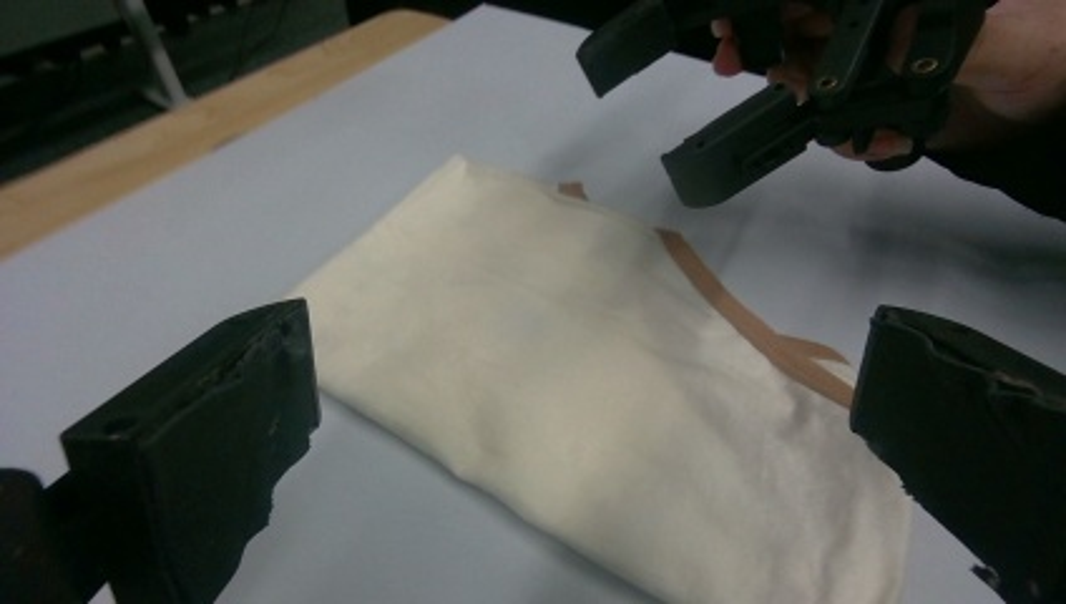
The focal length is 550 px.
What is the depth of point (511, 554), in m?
0.168
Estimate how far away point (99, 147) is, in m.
0.345
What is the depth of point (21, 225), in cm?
29.3
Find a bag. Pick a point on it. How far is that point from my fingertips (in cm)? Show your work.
Where the fingertips would meet: pixel (579, 338), depth ≈ 11.4 cm
Bag: pixel (592, 388), depth ≈ 20.0 cm
Forward = object depth − fingertip depth = 20.0 − 11.4 = 8.6 cm
Right of the fingertips ≈ 1.2 cm
Down from the fingertips ≈ 2.4 cm
Straight-line distance = √(forward² + right² + down²) = √(8.6² + 1.2² + 2.4²) = 9.0 cm
